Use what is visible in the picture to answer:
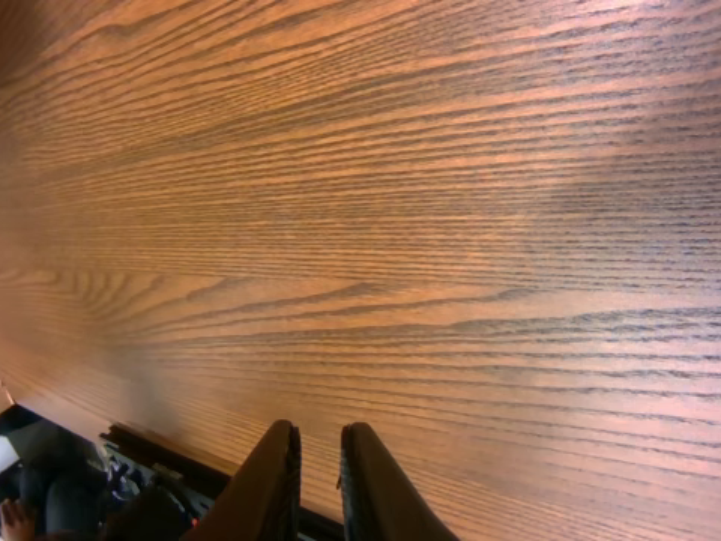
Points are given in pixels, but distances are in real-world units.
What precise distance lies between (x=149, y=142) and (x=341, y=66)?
0.148 m

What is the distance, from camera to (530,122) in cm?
17.2

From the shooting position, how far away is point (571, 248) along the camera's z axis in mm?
184

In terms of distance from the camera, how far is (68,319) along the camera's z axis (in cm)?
48.3

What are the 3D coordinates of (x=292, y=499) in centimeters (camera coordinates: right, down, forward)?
(-1.2, 3.9, 8.2)

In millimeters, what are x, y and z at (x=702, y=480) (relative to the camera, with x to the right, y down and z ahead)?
(131, 81, 198)

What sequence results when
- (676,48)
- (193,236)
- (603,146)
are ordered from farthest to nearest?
1. (193,236)
2. (603,146)
3. (676,48)

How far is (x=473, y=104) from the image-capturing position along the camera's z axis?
0.179 m

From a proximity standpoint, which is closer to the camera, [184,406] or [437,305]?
[437,305]

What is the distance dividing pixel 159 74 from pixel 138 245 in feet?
0.447

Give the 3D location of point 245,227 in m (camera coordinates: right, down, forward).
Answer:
(-0.066, -0.024, 0.272)

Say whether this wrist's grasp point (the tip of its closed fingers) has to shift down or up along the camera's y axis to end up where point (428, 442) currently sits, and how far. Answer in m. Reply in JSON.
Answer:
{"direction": "down", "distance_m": 0.060}

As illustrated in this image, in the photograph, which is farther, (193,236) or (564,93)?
(193,236)

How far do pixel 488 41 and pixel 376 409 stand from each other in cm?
19.7

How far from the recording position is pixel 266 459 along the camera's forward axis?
2.89 inches

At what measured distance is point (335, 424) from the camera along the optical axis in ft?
1.018

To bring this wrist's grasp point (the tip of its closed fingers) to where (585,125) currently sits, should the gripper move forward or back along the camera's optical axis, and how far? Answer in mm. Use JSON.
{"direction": "forward", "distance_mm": 70}

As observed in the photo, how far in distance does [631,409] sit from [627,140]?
10.6 cm

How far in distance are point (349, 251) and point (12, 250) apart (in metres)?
0.435

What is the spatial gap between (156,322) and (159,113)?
179 mm

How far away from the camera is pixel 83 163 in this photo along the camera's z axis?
1.097 ft

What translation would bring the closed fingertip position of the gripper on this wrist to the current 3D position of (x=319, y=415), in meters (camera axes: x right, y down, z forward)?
(-0.019, 0.060, 0.221)

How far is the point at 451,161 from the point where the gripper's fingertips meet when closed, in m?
0.132

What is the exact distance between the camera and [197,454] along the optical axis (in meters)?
0.452

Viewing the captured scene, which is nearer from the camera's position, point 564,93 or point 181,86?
point 564,93

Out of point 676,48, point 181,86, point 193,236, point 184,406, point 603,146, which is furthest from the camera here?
point 184,406

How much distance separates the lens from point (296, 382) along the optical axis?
12.30 inches
